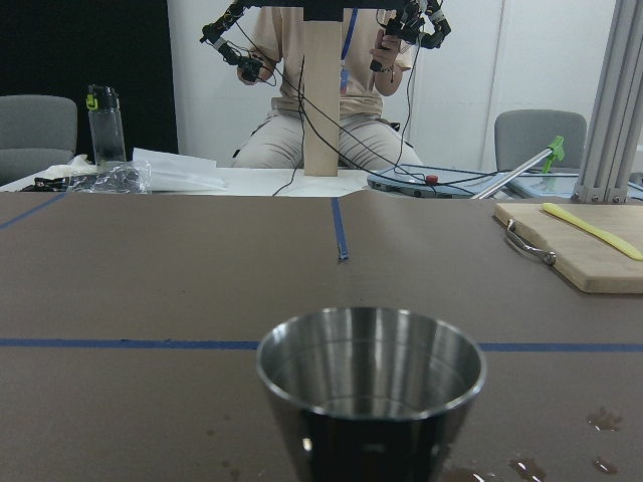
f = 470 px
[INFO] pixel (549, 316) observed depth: 15 inches
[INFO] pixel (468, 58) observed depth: 97 inches
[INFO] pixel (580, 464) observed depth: 9 inches
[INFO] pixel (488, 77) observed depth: 98 inches
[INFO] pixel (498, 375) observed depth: 12 inches
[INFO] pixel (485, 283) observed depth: 17 inches
